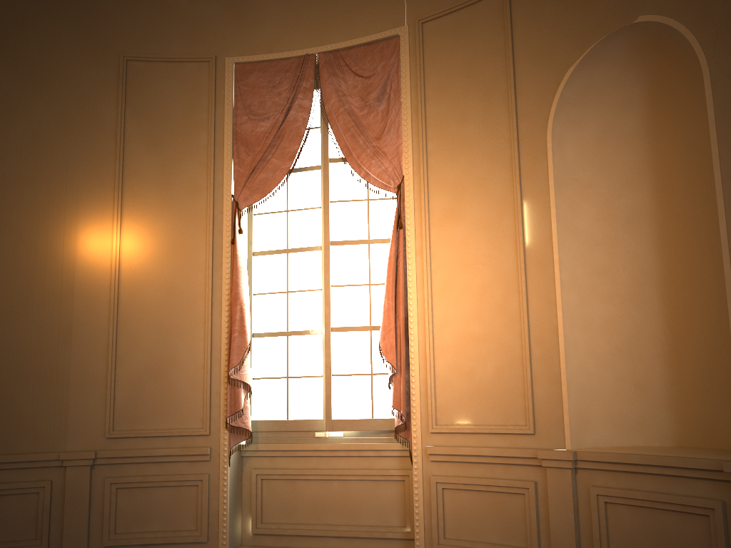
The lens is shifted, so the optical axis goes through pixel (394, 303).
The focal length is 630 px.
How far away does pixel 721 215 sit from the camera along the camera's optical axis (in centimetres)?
289

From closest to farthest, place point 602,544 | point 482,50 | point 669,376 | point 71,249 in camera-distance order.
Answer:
point 602,544
point 669,376
point 482,50
point 71,249

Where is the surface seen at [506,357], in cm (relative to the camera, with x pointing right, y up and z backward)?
(66, -32, -376)

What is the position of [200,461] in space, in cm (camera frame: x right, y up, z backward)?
(-134, -109, -436)

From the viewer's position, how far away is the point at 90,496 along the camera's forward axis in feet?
14.0

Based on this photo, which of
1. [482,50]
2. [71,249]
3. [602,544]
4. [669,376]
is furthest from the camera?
[71,249]

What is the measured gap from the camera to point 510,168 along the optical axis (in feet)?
12.7

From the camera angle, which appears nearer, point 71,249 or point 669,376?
point 669,376

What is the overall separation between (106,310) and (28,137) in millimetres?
1347

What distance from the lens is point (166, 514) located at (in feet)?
14.1

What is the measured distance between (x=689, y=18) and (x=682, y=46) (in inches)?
10.2

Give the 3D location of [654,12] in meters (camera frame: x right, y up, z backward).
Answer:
(1.34, 1.50, -3.26)

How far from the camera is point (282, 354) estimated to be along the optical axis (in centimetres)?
465

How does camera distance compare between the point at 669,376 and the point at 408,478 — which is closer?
the point at 669,376

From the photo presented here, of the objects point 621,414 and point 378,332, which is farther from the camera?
point 378,332

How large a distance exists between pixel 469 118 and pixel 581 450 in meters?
2.17

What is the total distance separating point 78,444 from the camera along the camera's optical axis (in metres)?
4.29

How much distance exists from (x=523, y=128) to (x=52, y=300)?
11.0ft

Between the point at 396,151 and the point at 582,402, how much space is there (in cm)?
208

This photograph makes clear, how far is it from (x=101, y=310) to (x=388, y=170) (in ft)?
7.34

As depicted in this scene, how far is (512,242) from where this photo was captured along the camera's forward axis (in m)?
3.81

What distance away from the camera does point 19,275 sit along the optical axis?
4336 mm

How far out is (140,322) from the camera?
14.7ft
